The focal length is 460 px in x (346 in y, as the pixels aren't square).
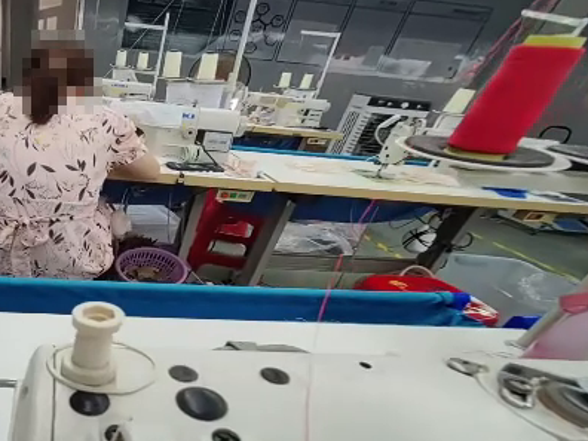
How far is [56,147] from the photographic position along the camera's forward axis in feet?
2.845

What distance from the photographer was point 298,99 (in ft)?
10.459

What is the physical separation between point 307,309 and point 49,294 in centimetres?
37.7

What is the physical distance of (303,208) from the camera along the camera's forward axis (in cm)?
223.8

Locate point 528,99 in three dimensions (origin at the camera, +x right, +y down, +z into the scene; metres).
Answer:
(0.158, -0.114, 0.462)

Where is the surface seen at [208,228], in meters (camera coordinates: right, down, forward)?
(-0.367, 0.040, 2.183)

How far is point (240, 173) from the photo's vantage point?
1.492 meters

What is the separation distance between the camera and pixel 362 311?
791mm

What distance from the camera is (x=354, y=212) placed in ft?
7.773

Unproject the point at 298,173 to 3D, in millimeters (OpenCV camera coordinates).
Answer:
(6, -196, 1657)

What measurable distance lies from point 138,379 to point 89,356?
24mm

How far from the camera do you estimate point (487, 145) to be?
48.1 centimetres

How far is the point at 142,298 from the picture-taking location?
60.6 centimetres

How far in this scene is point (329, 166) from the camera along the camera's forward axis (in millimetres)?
1825
